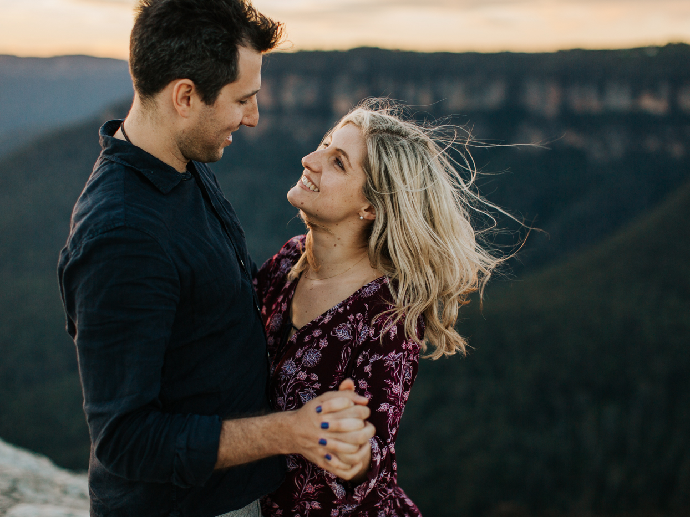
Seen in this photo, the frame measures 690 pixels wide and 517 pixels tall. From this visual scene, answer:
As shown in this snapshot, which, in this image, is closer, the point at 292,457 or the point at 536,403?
the point at 292,457

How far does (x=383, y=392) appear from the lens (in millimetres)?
2123

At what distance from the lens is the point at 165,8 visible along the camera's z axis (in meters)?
1.77

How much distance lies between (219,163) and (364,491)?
254 ft

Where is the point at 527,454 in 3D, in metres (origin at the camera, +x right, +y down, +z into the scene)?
(12.67, 13.60, 37.54)

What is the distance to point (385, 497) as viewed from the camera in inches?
90.6

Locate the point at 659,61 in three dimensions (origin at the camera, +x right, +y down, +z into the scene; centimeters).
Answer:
(3558, -2232, 6105)

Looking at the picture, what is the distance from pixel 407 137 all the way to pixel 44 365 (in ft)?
184

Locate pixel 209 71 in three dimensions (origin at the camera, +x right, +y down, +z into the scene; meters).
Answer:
(-0.45, -0.62, 1.81)

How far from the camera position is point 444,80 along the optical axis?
65.4 metres

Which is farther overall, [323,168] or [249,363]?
[323,168]

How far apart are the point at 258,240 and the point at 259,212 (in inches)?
193

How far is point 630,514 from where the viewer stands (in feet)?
100.0

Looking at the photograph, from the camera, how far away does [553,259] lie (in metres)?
65.3

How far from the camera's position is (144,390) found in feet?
5.19

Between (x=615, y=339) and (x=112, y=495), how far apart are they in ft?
153

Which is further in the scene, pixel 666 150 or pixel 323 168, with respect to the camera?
pixel 666 150

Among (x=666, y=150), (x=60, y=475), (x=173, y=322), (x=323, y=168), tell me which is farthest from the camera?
(x=666, y=150)

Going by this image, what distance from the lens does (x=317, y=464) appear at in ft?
5.66

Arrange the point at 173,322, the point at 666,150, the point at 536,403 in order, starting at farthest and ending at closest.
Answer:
the point at 666,150, the point at 536,403, the point at 173,322

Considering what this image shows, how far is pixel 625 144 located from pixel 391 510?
7191 centimetres

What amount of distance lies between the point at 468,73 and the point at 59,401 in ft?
183

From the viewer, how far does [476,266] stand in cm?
272
